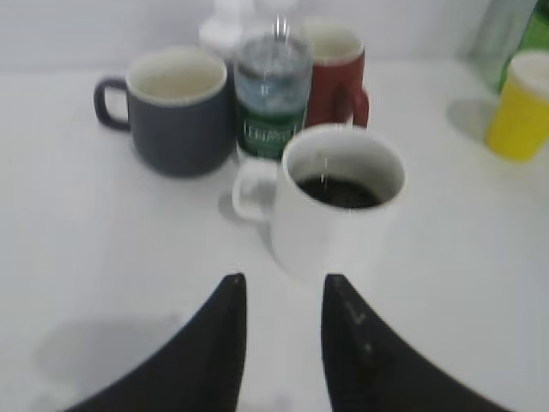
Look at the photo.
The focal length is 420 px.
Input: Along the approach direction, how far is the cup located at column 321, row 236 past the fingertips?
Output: 135 millimetres.
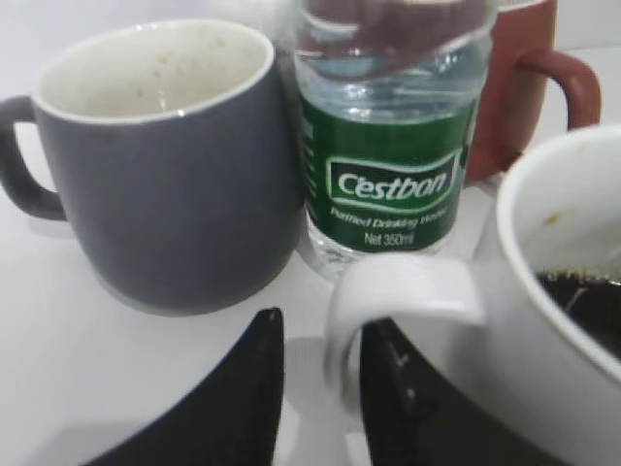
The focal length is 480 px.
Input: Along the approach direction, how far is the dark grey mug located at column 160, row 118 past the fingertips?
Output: 31 millimetres.
